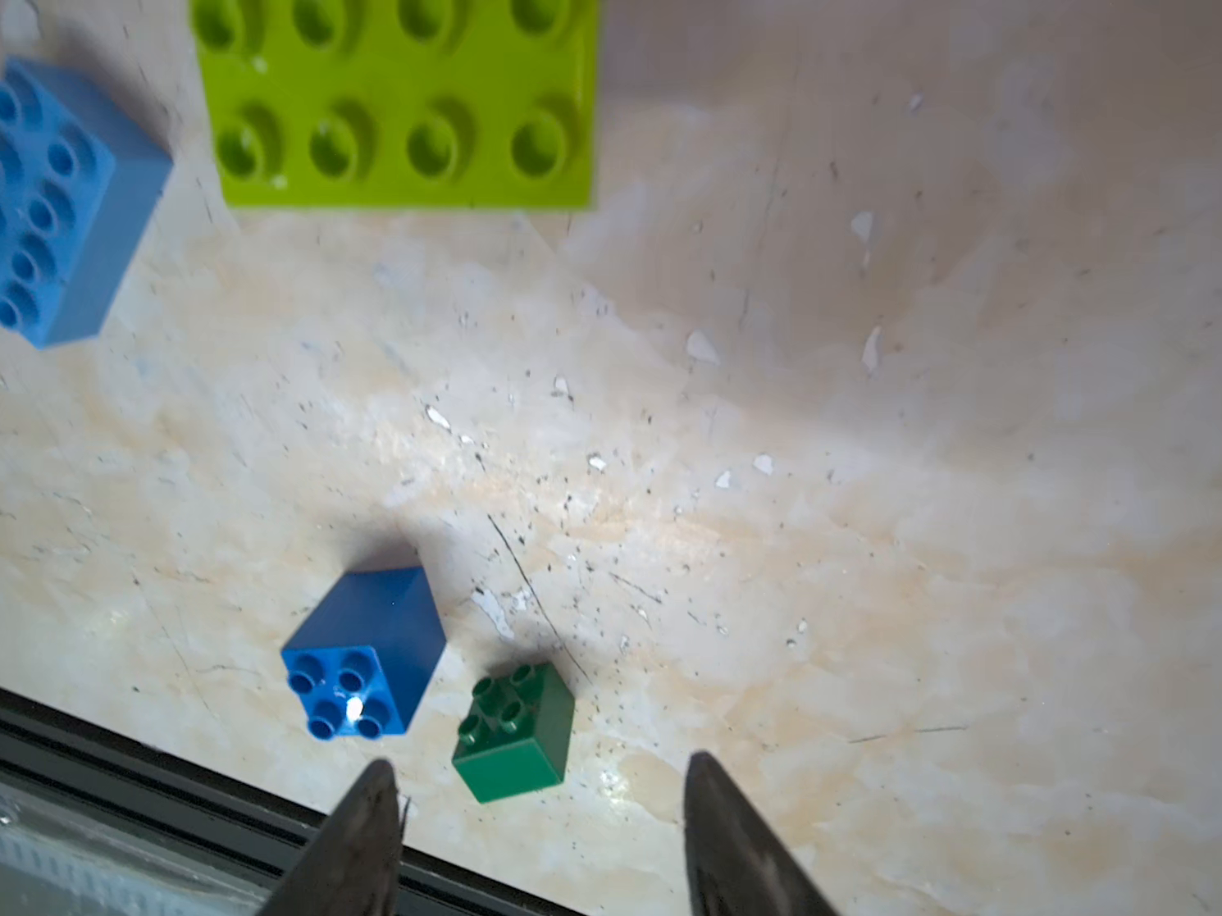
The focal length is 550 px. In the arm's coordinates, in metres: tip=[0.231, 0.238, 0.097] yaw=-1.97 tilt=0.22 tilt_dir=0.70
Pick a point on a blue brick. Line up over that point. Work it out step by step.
Blue brick: pixel (66, 166)
Going straight down, the gripper lands at: (595, 546)
Offset right in the picture: about -0.134 m
Offset up in the picture: about 0.099 m
Picture right, in the arm's axes = (cos(yaw), sin(yaw)) = (cos(-1.97), sin(-1.97)) = (-0.389, -0.921)
Picture up, in the arm's axes = (-sin(yaw), cos(yaw)) = (0.921, -0.389)
Move = offset right * picture right + offset up * picture up = -0.134 * (-0.389, -0.921) + 0.099 * (0.921, -0.389) = (0.143, 0.085) m
New position = tip + move = (0.231, 0.238) + (0.143, 0.085) = (0.374, 0.323) m
Length of the move = sqrt(0.143^2 + 0.085^2) = 0.166 m
Already lined up (within 0.02 m)? 0.166 >= 0.02, so no
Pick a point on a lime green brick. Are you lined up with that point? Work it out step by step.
Lime green brick: pixel (378, 104)
Going straight down, the gripper lands at: (595, 546)
Offset right in the picture: about -0.032 m
Offset up in the picture: about 0.101 m
Picture right, in the arm's axes = (cos(yaw), sin(yaw)) = (cos(-1.97), sin(-1.97)) = (-0.389, -0.921)
Picture up, in the arm's axes = (-sin(yaw), cos(yaw)) = (0.921, -0.389)
Move = offset right * picture right + offset up * picture up = -0.032 * (-0.389, -0.921) + 0.101 * (0.921, -0.389) = (0.105, -0.010) m
New position = tip + move = (0.231, 0.238) + (0.105, -0.010) = (0.336, 0.228) m
Length of the move = sqrt(0.105^2 + (-0.010)^2) = 0.105 m
Lined up (within 0.02 m)? 0.105 >= 0.02, so no
